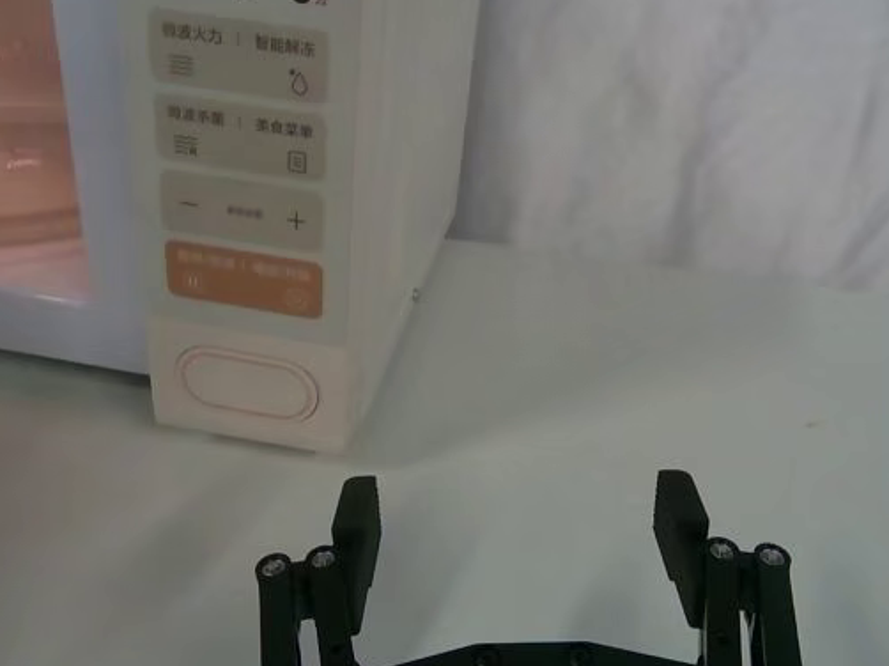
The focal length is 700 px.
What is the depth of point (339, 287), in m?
0.249
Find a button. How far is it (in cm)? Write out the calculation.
Pixel: (250, 385)
Opposite edges: (178, 370), (317, 398)
Apparent span = √((317 - 178)² + (398 - 370)²) = 142 px
Actual span ≈ 5.6 cm
Depth = focal length × actual span / apparent span = 700 × 5.6 / 142 = 27.6 cm
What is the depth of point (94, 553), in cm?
24.0
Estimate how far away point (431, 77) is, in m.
0.321
